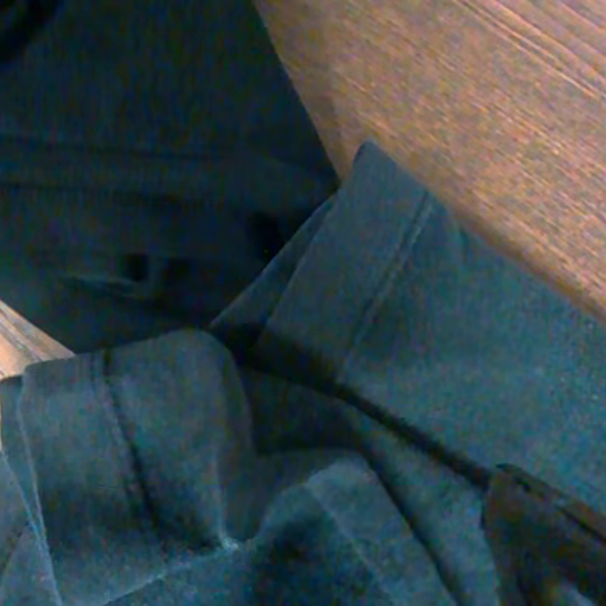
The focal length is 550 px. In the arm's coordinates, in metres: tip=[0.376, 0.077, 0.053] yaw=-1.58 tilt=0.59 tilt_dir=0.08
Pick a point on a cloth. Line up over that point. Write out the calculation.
Cloth: at (244, 463)
Spot straight below the gripper: (227, 473)
Error right in the picture ≈ 0.004 m
Error up in the picture ≈ 0.002 m
Picture right, in the arm's axes = (cos(yaw), sin(yaw)) = (cos(-1.58), sin(-1.58)) = (-0.009, -1.000)
Picture up, in the arm's axes = (-sin(yaw), cos(yaw)) = (1.000, -0.009)
Move = error right × picture right + error up × picture up = 0.004 × (-0.009, -1.000) + 0.002 × (1.000, -0.009) = (0.002, -0.004) m
Target = tip + move = (0.376, 0.077) + (0.002, -0.004) = (0.378, 0.073) m
Distance to move = √(0.002² + (-0.004)²) = 0.004 m
Lined up already (within 0.02 m)? 0.004 < 0.02, so yes
